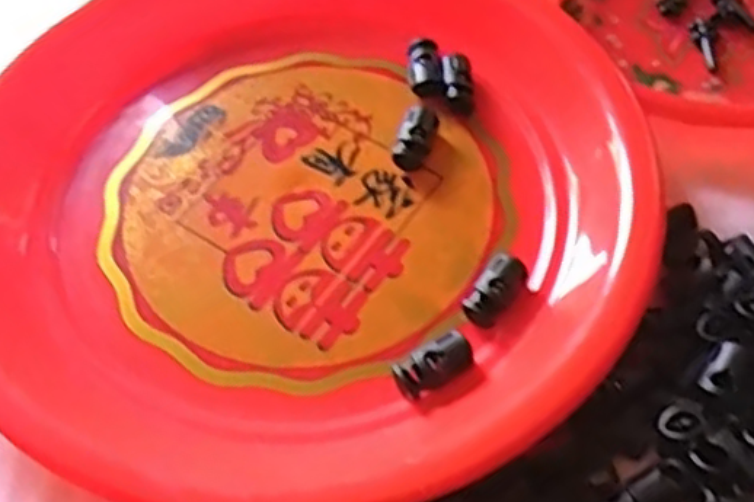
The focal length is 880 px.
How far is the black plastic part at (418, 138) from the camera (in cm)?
35.1
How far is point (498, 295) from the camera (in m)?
0.306
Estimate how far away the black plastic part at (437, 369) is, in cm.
29.8
